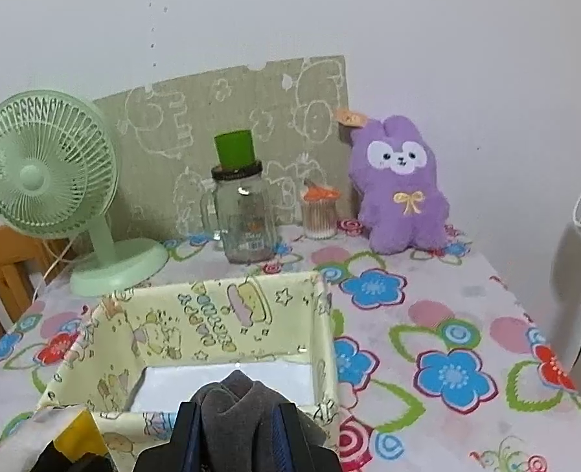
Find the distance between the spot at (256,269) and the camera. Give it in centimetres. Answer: 56.3 cm.
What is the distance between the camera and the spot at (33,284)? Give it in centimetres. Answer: 74.9 cm.
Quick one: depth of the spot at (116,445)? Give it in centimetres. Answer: 20.4 cm.
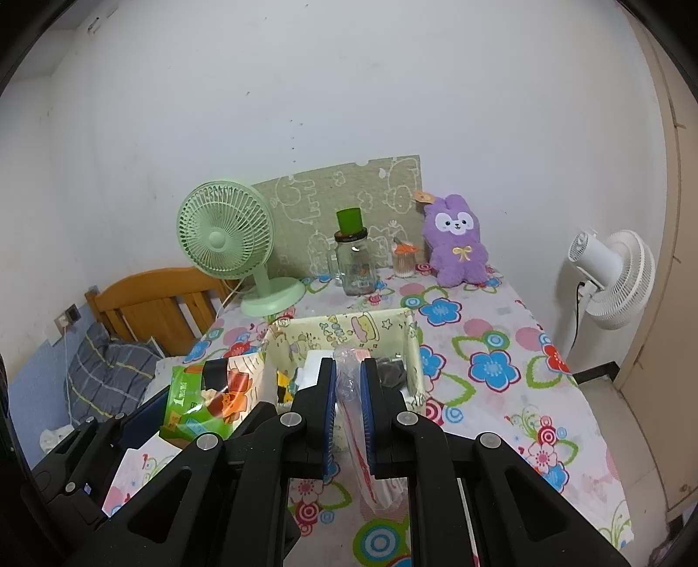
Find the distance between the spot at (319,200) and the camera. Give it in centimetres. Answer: 64.6 cm.
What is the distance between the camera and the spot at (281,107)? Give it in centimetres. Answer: 52.4 cm.
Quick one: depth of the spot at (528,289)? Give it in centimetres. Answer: 69.6 cm.
